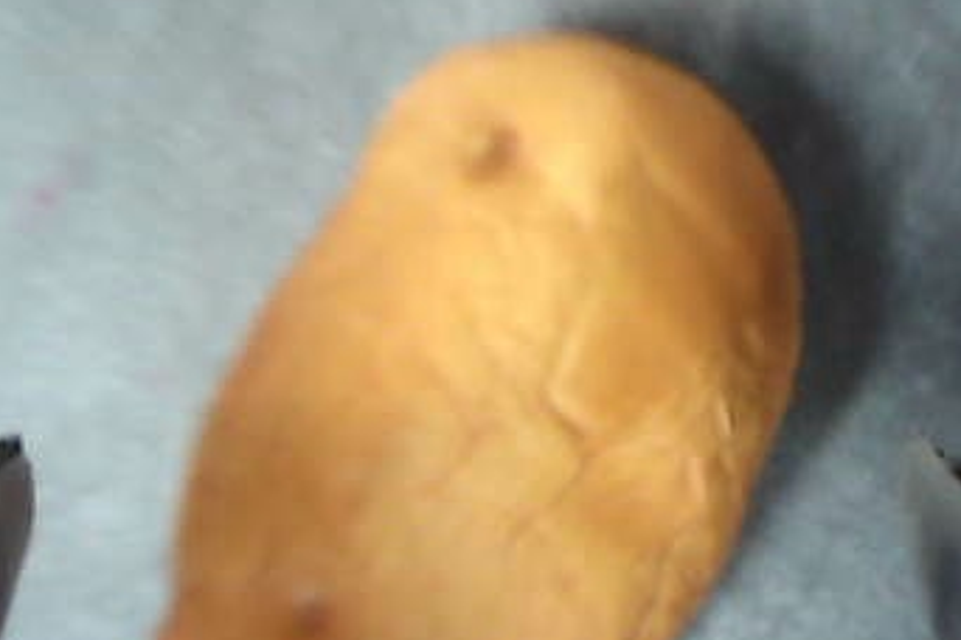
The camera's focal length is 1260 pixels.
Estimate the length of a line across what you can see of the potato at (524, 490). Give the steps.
Real size: about 5.3 cm
Endpoints: (241, 349), (709, 582)
Apparent size = sqrt((709 - 241)^2 + (582 - 349)^2) = 523 px
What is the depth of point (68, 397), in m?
0.180
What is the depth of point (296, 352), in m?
0.127
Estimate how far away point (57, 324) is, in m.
0.181
